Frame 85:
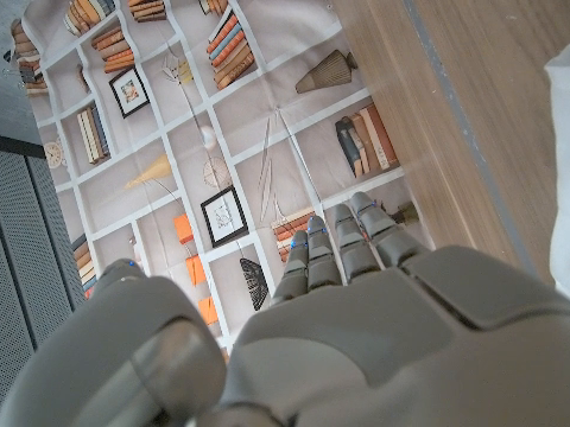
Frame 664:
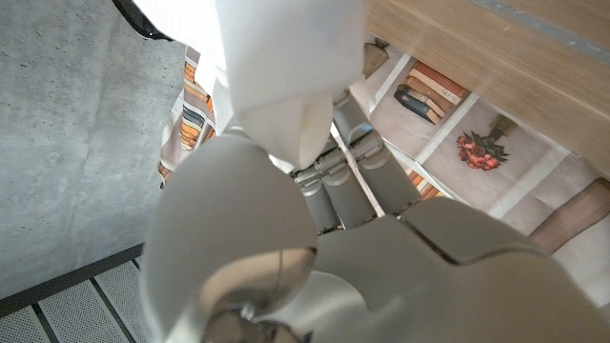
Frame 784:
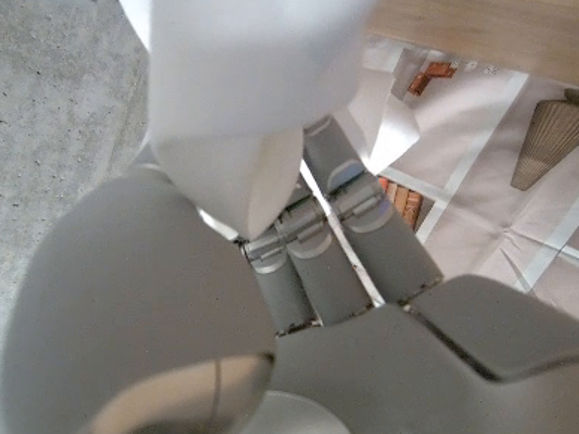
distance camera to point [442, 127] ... 58.3 cm
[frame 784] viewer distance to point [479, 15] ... 45.1 cm
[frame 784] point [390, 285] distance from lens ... 9.4 cm
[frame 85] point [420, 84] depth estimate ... 33.7 cm
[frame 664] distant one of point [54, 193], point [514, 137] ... point [54, 193]
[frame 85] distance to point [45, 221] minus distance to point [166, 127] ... 67.1 cm
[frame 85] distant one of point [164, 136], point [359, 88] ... point [164, 136]
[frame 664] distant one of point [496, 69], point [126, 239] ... point [126, 239]
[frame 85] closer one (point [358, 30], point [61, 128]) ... point [358, 30]
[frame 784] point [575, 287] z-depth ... 48.3 cm
